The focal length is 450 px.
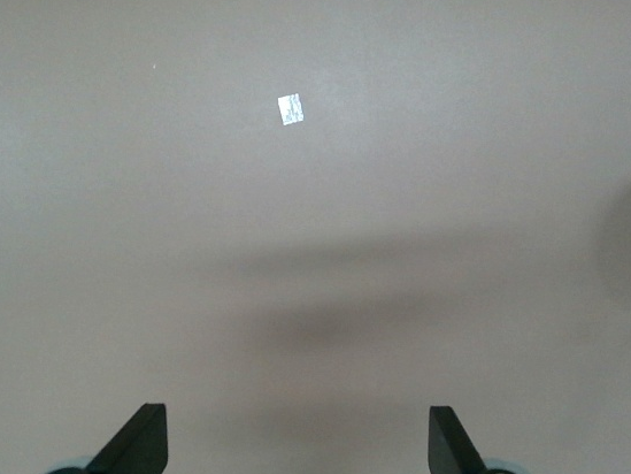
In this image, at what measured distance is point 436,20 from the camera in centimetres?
48.3

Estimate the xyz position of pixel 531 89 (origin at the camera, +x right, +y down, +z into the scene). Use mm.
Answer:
(240, -164, 488)

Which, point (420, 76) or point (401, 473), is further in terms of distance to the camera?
point (401, 473)

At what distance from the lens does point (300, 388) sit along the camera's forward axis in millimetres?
567

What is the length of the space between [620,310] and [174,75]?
1.950 feet

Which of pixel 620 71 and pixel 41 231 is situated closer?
pixel 620 71

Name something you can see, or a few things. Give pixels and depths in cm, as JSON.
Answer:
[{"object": "small white scrap", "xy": [292, 111], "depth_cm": 51.0}]

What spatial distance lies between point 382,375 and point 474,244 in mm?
199

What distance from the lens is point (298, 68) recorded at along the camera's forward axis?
0.502 m

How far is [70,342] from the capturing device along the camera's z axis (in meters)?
0.579

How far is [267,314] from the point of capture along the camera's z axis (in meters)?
0.554

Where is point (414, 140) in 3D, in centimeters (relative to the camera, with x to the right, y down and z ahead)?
(11.3, -10.9, 50.6)

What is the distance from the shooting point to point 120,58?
20.22 inches

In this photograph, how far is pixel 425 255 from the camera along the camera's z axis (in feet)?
1.731

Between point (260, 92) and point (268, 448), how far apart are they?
450 mm

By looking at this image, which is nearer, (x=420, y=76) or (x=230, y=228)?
(x=420, y=76)

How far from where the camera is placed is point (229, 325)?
559 mm

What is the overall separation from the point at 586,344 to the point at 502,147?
264mm
